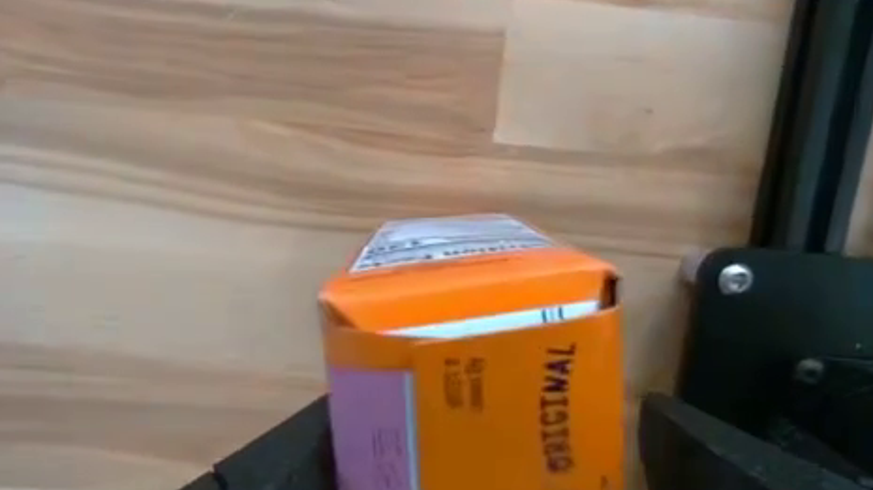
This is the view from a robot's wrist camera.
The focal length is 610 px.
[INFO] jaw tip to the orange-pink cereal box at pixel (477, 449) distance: 3 centimetres
